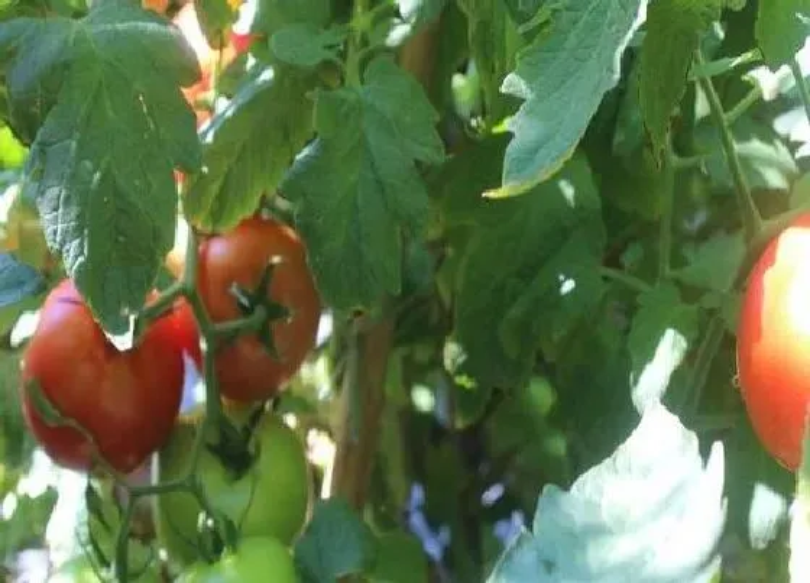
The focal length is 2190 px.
Looking at the picture, what's the actual width of the tomato at (101, 385)? Answer: approximately 6.9 cm
Is the green tomato at (235, 494) small enough across to fit a 2.4 cm opening? (yes/no) Answer: no
Along the viewing direction, how far away is the tomato at (101, 385)? Answer: approximately 84.5 cm
Whats the length of the green leaf at (365, 184) Answer: approximately 9.2 cm
